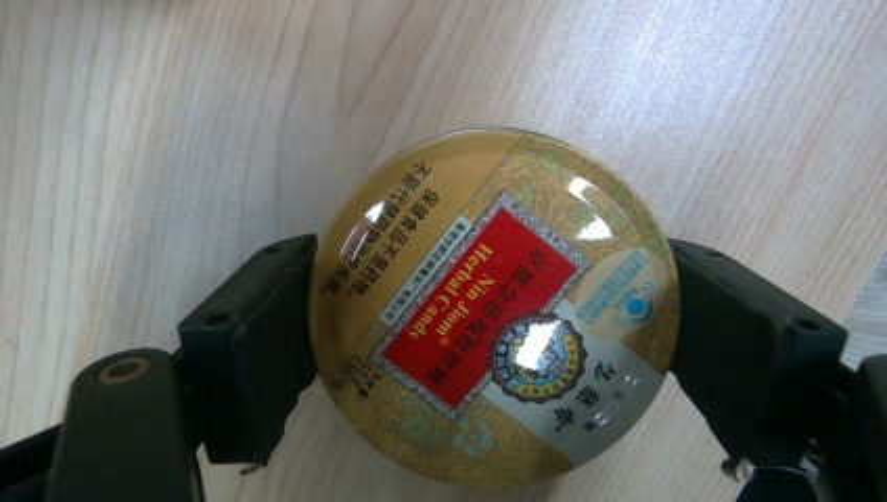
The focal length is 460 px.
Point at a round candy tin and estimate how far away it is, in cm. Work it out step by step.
Pixel: (494, 281)
Opposite edges: (310, 307), (676, 307)
Span in the image = 676 − 310 = 366 px
Actual span ≈ 6.4 cm
Depth = focal length × actual span / span in the image = 460 × 6.4 / 366 = 8.0 cm
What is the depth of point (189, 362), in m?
0.065
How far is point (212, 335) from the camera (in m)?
0.063
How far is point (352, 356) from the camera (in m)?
0.079
